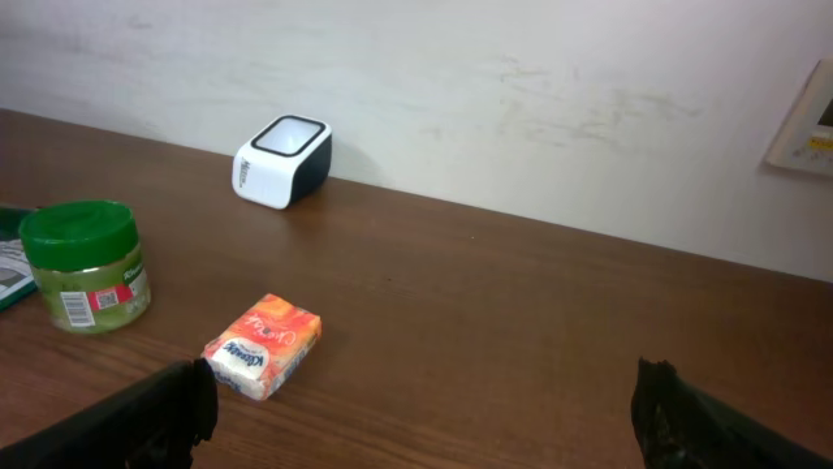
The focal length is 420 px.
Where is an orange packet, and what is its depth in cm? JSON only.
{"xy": [255, 353], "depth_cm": 29.2}
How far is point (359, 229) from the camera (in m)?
0.526
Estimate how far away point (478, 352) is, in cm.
36.3
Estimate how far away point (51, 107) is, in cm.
71.0
